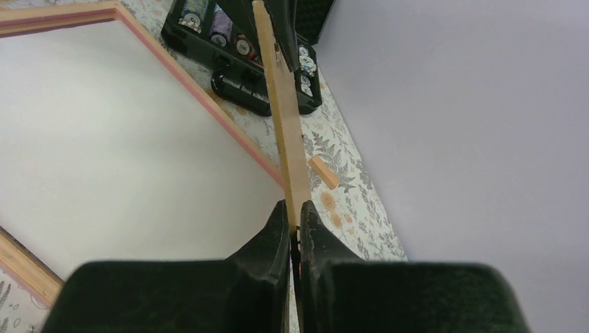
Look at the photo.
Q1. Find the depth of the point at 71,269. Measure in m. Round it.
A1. 0.30 m

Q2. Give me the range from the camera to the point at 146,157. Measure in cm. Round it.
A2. 41 cm

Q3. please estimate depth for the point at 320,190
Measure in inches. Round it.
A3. 23 in

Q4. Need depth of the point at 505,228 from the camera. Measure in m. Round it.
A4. 0.53 m

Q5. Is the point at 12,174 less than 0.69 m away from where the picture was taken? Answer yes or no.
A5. yes

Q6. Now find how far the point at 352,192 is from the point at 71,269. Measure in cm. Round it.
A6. 50 cm

